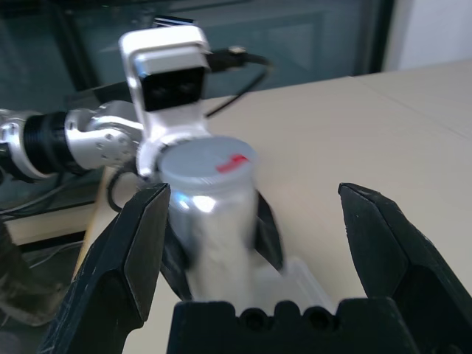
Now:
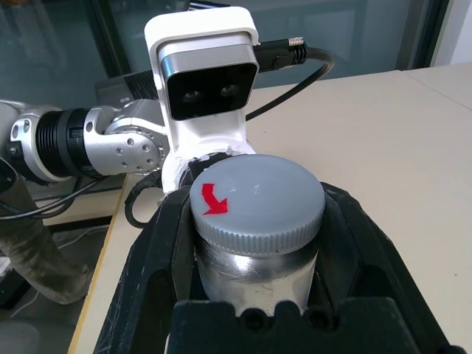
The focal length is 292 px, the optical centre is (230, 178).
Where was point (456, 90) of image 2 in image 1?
[399, 92]
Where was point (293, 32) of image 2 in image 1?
[257, 44]
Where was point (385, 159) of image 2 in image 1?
[338, 153]
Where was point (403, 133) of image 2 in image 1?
[354, 130]
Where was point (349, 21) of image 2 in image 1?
[307, 33]
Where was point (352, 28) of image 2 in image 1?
[309, 39]
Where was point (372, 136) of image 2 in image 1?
[327, 134]
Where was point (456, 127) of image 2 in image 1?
[398, 123]
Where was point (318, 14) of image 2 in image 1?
[277, 27]
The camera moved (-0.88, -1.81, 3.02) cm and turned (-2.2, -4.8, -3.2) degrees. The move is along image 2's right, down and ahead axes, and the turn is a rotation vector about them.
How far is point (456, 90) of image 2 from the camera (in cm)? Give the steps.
In image 1: (399, 92)
Lens distortion: too large to triangulate
Estimated depth ≈ 55.3 cm
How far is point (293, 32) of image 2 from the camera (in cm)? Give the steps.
In image 1: (257, 44)
Lens distortion: small
Corrected for the turn = (257, 44) rotated by (2.2, 4.8, 3.2) degrees = (291, 31)
Shift in x = 291 - 293 = -2 px, too small to triangulate
Estimated depth ≈ 102.8 cm
